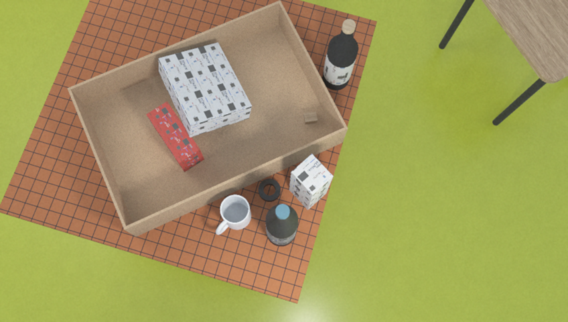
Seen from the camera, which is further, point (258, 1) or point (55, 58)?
point (55, 58)

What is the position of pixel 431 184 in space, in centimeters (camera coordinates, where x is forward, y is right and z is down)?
(219.5, 56.4, 8.9)

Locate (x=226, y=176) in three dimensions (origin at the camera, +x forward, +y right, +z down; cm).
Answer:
(152.4, -15.4, 4.2)

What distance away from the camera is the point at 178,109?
57.48 inches

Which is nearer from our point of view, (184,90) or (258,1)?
(184,90)

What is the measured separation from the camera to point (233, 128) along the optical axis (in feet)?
5.119

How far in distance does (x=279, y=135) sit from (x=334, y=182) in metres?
0.683

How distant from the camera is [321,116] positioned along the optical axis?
61.95 inches

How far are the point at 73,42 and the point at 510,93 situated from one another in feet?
5.420

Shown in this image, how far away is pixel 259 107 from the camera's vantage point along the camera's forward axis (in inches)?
62.10

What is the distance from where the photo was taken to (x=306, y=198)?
1.413 m

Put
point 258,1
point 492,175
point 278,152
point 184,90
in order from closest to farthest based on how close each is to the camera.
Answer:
1. point 184,90
2. point 278,152
3. point 258,1
4. point 492,175

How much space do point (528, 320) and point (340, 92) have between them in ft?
3.794

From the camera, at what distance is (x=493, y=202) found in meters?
2.179

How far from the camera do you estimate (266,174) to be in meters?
1.501

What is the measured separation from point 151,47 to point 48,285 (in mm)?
1011

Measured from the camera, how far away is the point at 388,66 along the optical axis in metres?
2.322
